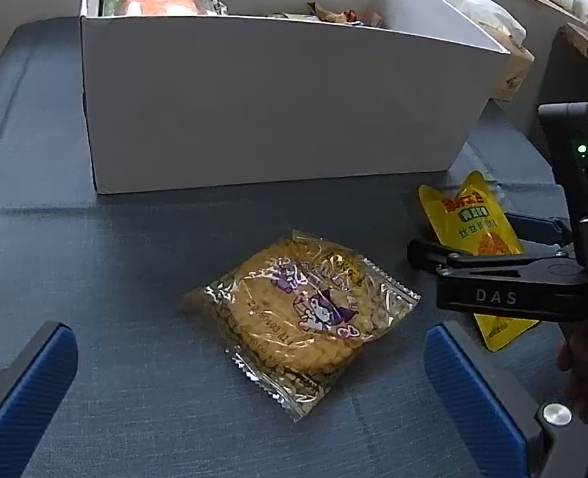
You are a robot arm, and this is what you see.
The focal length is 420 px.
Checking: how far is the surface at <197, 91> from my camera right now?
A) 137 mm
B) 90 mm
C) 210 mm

C)

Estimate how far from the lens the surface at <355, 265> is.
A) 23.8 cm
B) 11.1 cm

A)

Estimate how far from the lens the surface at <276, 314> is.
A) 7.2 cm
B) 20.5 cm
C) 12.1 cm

B)

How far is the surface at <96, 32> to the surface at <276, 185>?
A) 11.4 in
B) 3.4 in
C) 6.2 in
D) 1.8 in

C)

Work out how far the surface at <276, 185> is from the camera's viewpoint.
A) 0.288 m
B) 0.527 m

A)

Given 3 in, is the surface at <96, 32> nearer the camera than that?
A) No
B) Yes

A)

